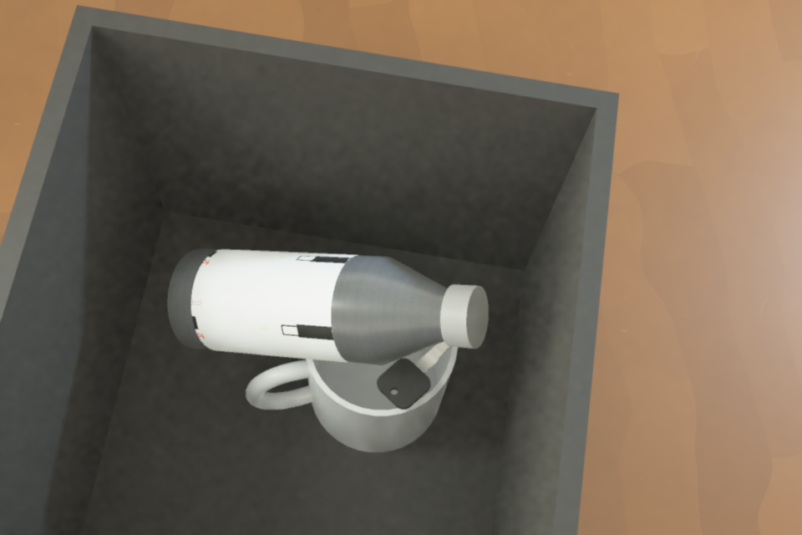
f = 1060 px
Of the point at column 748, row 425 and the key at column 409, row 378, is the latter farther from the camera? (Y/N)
N
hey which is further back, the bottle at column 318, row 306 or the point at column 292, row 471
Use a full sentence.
Between the bottle at column 318, row 306 and the point at column 292, row 471, the object deeper in the scene is the point at column 292, row 471.
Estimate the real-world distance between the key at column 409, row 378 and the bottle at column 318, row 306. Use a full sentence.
The vector from the key at column 409, row 378 to the bottle at column 318, row 306 has a length of 0.076 m.
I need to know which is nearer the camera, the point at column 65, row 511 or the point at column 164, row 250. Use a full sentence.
Of the point at column 65, row 511 and the point at column 164, row 250, the shallower in depth is the point at column 65, row 511.
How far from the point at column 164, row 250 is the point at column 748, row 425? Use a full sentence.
The straight-line distance between the point at column 748, row 425 and the point at column 164, row 250 is 0.392 m.
